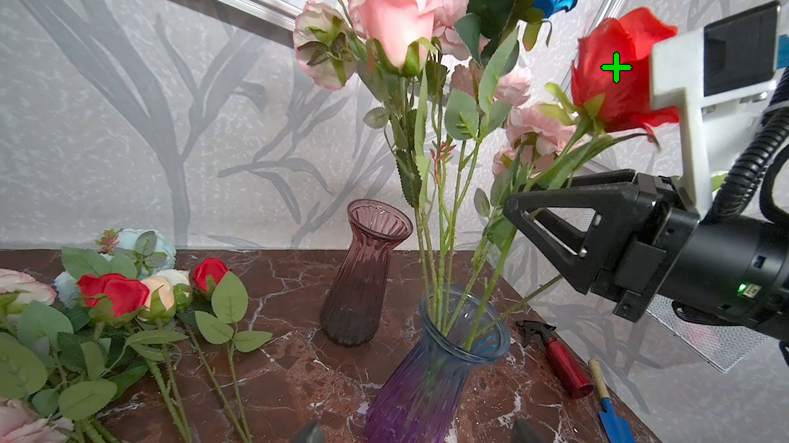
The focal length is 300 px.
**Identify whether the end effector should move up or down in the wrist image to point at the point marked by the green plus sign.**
Up.

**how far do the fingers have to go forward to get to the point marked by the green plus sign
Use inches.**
5.6 inches.

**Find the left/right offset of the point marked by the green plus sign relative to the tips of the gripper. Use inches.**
4.7 inches right.

